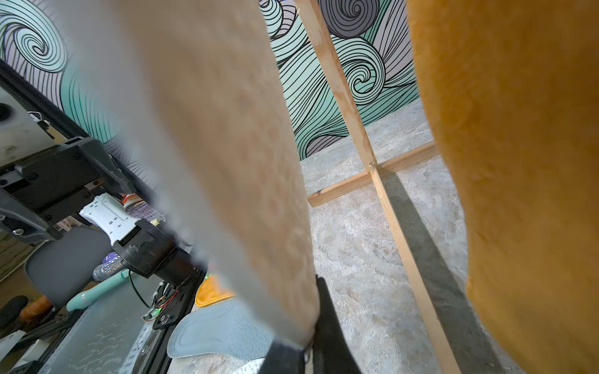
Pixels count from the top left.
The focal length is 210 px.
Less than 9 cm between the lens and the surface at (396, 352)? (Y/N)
N
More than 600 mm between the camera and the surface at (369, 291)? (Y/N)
N
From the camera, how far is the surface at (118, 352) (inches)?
I'd estimate 17.8 in.
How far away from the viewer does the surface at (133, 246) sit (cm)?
The depth is 40.2 cm.
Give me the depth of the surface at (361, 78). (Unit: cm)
Depth: 55.7 cm.
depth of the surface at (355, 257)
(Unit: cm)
That's 30.5 cm.
